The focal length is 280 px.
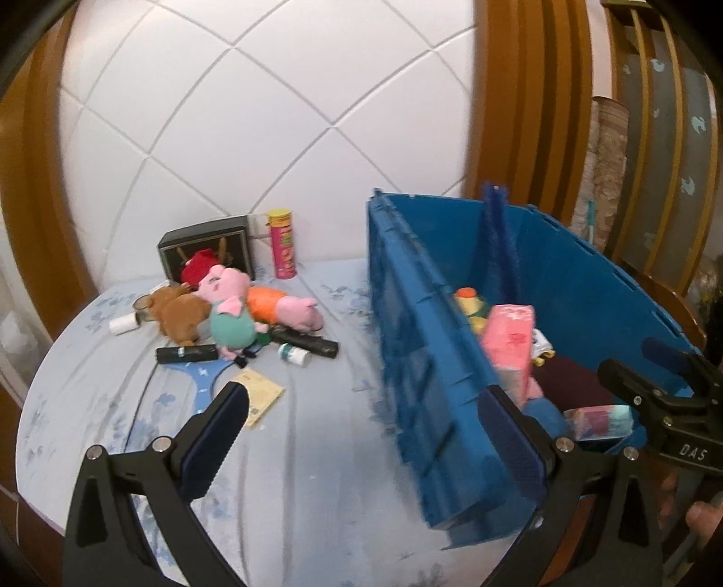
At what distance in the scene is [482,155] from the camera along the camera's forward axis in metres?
0.698

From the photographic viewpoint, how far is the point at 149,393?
44.8cm

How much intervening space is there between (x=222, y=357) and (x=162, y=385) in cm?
15.8

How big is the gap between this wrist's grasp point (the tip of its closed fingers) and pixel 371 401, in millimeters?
386

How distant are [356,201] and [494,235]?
469 millimetres

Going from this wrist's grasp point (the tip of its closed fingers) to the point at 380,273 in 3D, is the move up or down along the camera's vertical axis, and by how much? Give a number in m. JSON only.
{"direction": "up", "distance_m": 0.083}

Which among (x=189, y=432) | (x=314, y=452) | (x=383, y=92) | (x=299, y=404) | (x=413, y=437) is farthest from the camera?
(x=383, y=92)

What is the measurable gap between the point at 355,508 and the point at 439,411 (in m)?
0.266

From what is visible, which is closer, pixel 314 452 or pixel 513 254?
pixel 314 452

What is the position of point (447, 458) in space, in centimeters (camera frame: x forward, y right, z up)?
(17.6, 6.4, -11.2)

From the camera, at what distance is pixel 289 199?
801 mm

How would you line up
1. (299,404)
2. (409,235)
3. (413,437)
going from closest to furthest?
(413,437), (409,235), (299,404)

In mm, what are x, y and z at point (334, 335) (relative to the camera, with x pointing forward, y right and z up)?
(628, -59, -67)

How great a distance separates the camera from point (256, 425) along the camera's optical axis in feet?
1.419

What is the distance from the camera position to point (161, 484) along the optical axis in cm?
4.6

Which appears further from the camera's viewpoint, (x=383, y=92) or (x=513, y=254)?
(x=383, y=92)

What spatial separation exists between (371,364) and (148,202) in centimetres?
87.2

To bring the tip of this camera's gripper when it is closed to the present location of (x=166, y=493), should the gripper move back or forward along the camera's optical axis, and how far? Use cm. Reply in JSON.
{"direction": "back", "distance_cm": 8.6}

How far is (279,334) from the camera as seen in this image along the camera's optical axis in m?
0.575

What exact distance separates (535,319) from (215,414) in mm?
658

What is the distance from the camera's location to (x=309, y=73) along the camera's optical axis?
574 millimetres

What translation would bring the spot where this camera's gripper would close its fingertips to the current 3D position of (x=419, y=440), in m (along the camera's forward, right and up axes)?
(0.115, 0.058, -0.098)

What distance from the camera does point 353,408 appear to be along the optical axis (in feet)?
1.560

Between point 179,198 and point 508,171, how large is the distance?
1059mm

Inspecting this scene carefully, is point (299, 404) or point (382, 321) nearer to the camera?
point (382, 321)

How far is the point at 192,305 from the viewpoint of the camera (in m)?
0.556

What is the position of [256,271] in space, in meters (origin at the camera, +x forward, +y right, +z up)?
(0.854, -0.336, 0.110)
